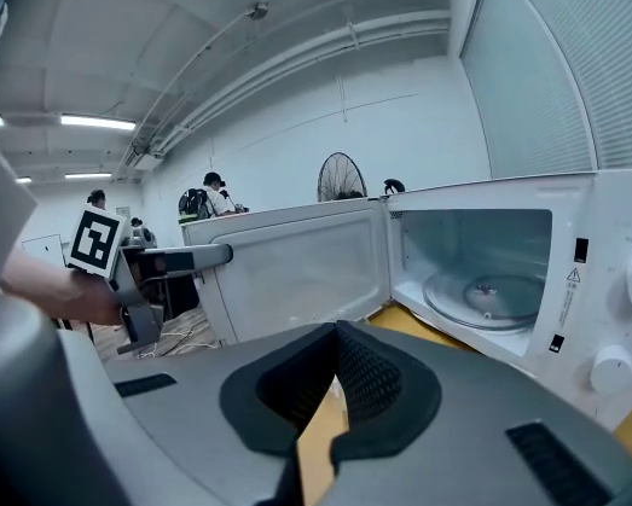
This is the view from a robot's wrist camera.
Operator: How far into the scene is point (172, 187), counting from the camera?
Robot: The camera is 3492 millimeters from point (172, 187).
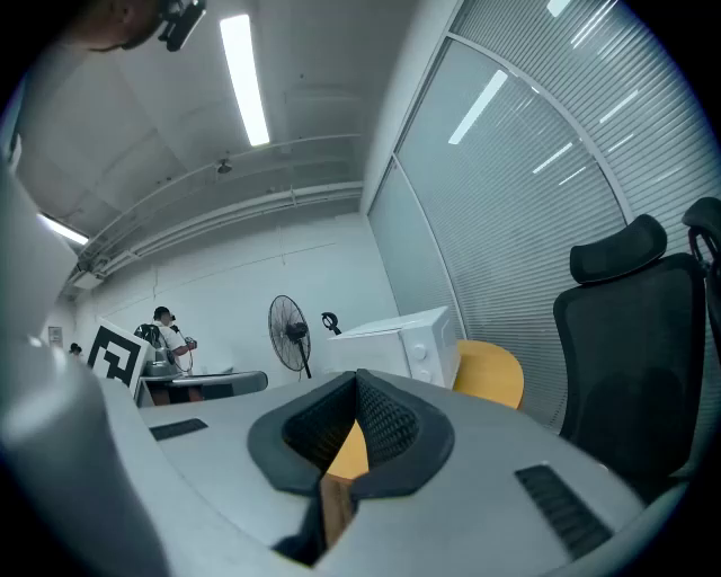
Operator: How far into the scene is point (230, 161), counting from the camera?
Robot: The camera is 1361 millimeters from point (230, 161).
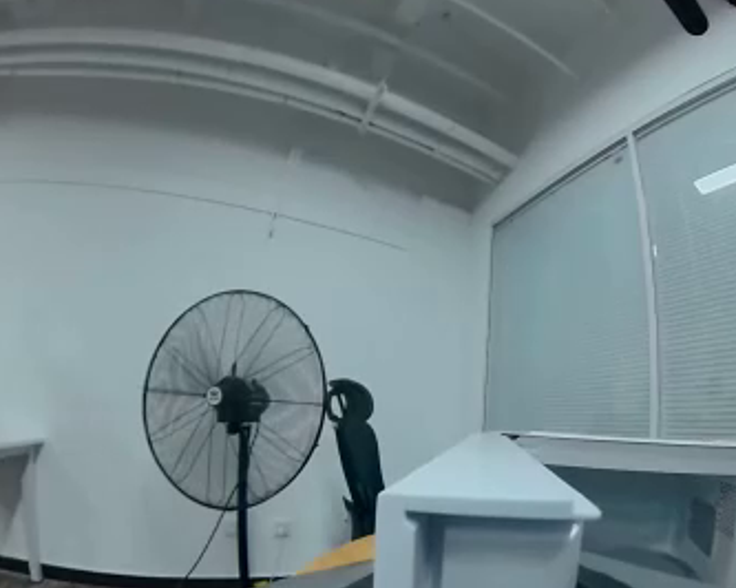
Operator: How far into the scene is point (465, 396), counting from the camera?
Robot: The camera is 1904 millimeters from point (465, 396).
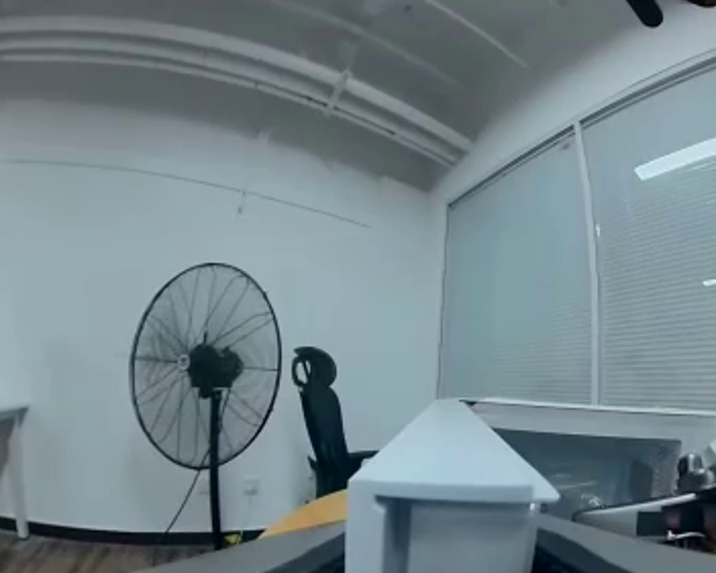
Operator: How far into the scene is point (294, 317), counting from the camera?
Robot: The camera is 1890 millimeters from point (294, 317).
